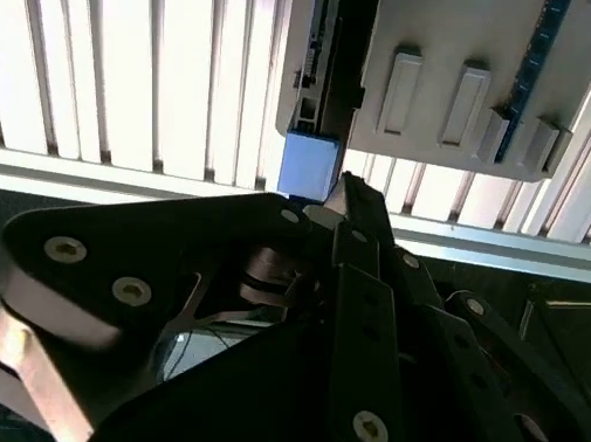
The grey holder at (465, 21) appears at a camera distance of 29 centimeters.
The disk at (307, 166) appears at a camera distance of 19 centimeters.
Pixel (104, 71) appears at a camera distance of 33 centimeters.
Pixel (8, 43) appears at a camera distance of 32 centimeters.
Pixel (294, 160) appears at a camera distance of 19 centimeters.
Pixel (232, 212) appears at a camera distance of 11 centimeters.
